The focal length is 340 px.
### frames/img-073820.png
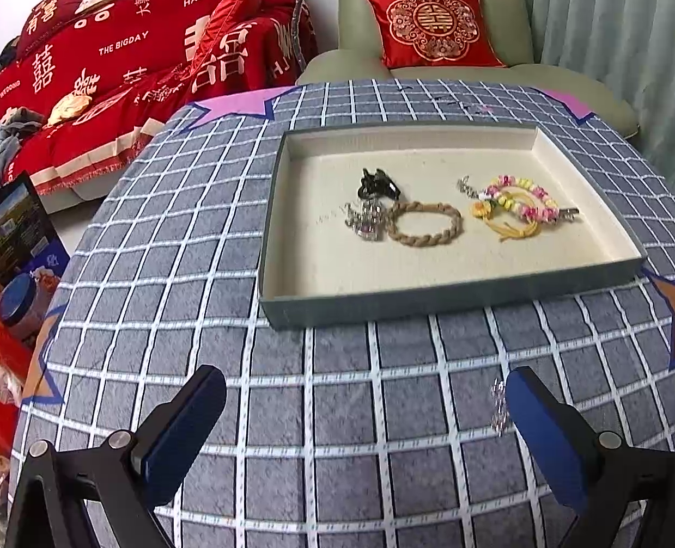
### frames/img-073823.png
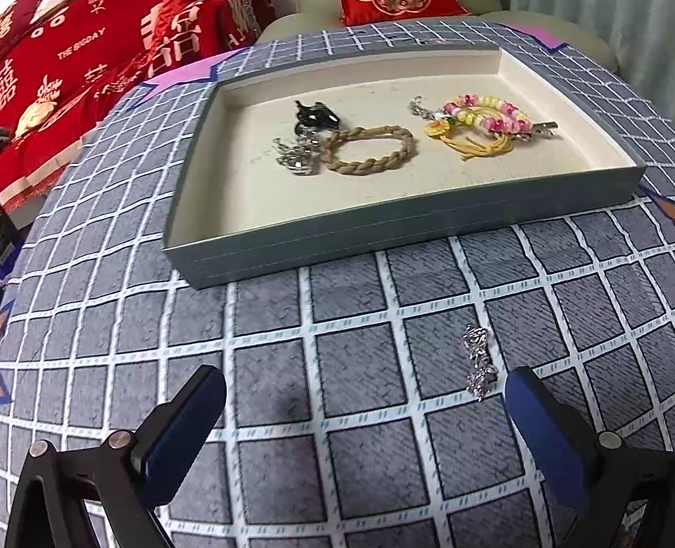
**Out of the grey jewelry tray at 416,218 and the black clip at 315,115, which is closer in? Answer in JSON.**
{"estimate": "grey jewelry tray"}

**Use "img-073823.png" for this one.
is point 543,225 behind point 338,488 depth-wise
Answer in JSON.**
{"estimate": true}

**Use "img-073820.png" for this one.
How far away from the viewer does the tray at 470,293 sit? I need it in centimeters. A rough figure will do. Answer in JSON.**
{"estimate_cm": 19}

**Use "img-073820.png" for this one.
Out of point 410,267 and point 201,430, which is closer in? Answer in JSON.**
{"estimate": "point 201,430"}

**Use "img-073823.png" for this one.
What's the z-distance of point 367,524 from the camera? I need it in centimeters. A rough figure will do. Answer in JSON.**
{"estimate_cm": 10}

